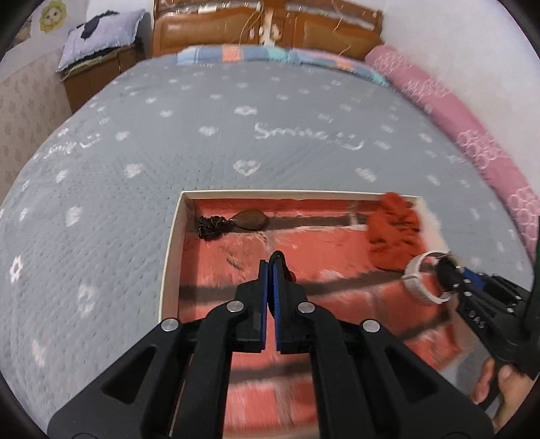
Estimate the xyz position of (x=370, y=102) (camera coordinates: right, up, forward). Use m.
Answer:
(0.377, 0.426, 0.635)

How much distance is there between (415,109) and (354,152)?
0.812m

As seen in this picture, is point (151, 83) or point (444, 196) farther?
point (151, 83)

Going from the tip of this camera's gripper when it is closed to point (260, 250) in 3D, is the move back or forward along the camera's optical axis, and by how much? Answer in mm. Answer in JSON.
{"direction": "forward", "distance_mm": 81}

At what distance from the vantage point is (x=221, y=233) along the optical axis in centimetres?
21.9

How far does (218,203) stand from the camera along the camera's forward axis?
22.1cm

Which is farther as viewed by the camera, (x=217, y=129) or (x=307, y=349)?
(x=217, y=129)

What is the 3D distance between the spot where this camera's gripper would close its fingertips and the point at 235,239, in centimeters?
9.3

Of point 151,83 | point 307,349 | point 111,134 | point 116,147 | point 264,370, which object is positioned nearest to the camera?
point 307,349

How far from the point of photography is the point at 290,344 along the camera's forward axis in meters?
0.063

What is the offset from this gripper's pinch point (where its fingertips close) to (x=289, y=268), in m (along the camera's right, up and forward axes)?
(0.020, -0.018, 0.072)

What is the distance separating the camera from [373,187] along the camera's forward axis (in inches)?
12.06

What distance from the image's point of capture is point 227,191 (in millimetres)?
215

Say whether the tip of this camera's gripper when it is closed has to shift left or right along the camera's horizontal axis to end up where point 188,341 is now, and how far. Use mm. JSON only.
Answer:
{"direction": "left", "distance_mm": 30}

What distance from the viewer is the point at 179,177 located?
273 millimetres

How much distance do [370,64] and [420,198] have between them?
1.380 meters

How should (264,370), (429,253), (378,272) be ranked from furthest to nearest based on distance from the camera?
(378,272) → (429,253) → (264,370)

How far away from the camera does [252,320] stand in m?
0.073

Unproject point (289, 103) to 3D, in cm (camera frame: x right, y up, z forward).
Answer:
(5.2, 29.0, 48.7)

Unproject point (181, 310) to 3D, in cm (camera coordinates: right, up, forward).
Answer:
(-8.0, -8.6, 16.3)

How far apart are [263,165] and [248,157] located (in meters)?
0.030

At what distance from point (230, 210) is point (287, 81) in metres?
0.640

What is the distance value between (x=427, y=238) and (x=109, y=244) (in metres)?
0.417

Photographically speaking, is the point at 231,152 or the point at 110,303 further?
the point at 231,152

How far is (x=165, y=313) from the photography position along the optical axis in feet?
0.448

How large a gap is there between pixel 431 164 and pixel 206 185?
0.517m

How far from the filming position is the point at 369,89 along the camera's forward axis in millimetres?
779
